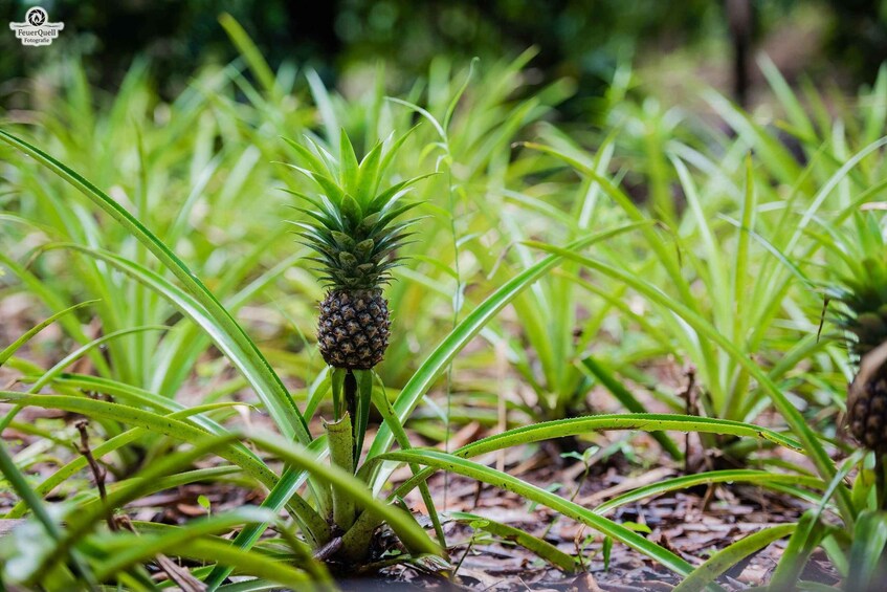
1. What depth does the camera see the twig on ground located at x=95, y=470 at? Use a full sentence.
The twig on ground located at x=95, y=470 lies at roughly 36.8 inches from the camera.
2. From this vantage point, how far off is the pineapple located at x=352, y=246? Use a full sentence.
The distance from the camera to the pineapple located at x=352, y=246 comes out to 40.8 inches.
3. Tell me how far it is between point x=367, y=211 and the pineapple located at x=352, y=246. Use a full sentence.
Point x=367, y=211 and the pineapple located at x=352, y=246 sit about 1.8 inches from each other.
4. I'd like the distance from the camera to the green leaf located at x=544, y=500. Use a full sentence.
From where the picture was taken, the green leaf located at x=544, y=500 is about 39.7 inches away.
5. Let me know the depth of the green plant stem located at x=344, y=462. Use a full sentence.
Along the camera's viewing axis, the green plant stem located at x=344, y=462 is 42.2 inches out.
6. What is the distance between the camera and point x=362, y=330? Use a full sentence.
Along the camera's viewing axis, point x=362, y=330 is 40.7 inches out.
